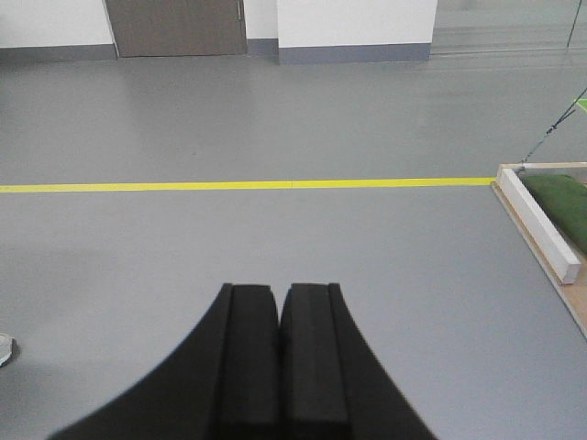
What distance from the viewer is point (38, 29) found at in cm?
312.4

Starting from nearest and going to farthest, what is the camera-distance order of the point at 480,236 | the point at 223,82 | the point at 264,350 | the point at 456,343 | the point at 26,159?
1. the point at 264,350
2. the point at 456,343
3. the point at 480,236
4. the point at 26,159
5. the point at 223,82

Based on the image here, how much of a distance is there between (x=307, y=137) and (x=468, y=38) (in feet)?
5.026

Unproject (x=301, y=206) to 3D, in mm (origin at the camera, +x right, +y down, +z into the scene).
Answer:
(67, 27, 1642)

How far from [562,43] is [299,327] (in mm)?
3457

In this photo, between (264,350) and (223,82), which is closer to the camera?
(264,350)

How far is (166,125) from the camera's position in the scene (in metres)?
2.270

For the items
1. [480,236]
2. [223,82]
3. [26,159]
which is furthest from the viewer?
[223,82]

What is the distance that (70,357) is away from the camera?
1.155 meters

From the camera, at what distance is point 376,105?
2.326m

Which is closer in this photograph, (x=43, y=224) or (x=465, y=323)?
(x=465, y=323)

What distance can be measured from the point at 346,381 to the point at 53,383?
121.6cm

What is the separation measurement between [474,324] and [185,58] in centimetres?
263.7

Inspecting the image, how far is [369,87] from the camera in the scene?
8.311 feet

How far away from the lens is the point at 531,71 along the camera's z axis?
2595mm

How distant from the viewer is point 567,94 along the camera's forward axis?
91.24 inches

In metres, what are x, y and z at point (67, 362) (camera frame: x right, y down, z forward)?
(-0.540, 0.410, 1.145)

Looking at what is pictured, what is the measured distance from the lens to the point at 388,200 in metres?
1.643

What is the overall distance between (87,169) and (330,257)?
3.800 feet

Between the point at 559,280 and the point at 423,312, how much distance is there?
39.9 centimetres

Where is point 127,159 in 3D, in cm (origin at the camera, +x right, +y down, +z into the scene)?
(-68.0, -17.2, 199.7)

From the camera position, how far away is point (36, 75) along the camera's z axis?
3.003 metres

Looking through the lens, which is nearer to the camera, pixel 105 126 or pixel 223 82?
pixel 105 126
